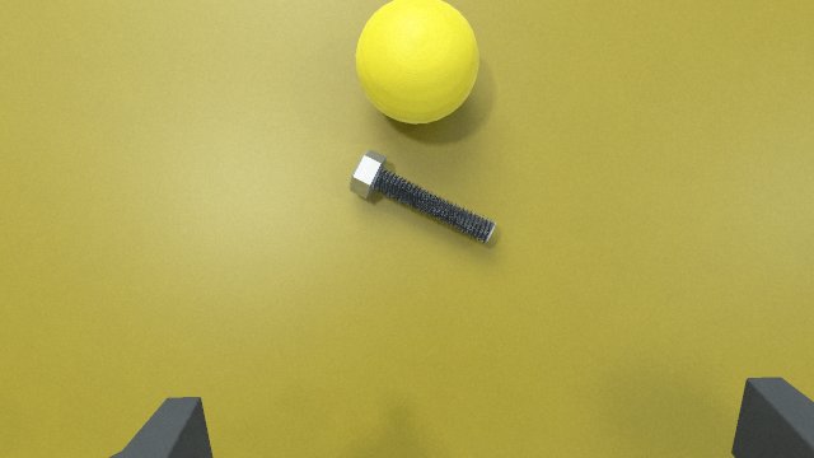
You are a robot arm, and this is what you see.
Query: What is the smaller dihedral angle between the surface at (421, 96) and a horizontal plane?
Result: About 52°.
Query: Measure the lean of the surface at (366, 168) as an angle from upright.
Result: About 89°.
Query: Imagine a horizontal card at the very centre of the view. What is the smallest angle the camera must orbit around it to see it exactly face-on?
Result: About 5°.
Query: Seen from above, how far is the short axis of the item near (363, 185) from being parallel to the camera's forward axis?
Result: About 26°.
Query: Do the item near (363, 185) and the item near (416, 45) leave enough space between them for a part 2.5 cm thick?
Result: No.
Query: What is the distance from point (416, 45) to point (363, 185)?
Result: About 5.4 cm.
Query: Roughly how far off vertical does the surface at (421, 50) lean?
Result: About 78°.
